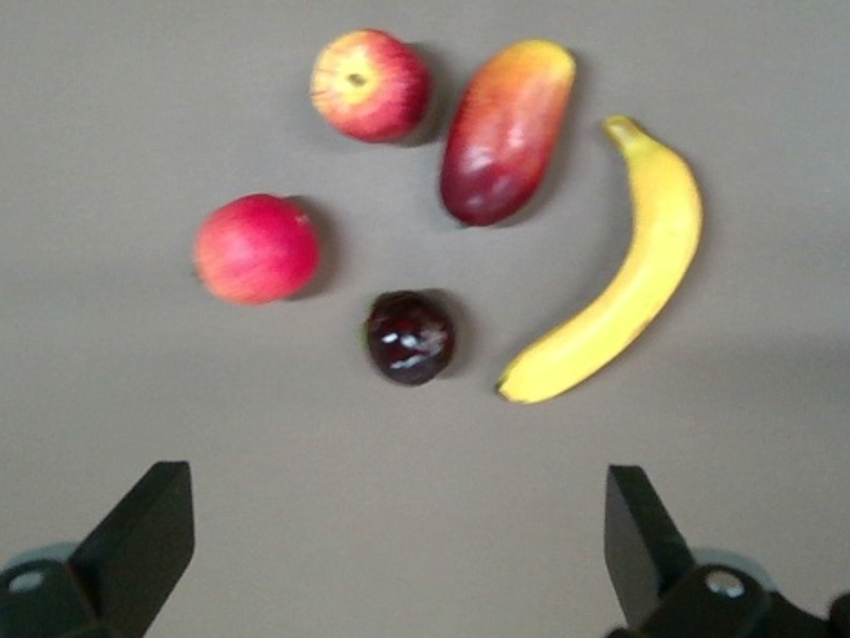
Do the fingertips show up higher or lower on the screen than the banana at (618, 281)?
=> lower
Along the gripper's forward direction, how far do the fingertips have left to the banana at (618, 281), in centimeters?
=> approximately 25.5 centimeters
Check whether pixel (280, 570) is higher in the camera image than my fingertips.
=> no
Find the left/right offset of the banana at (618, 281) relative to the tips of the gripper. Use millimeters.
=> right by 114 millimeters
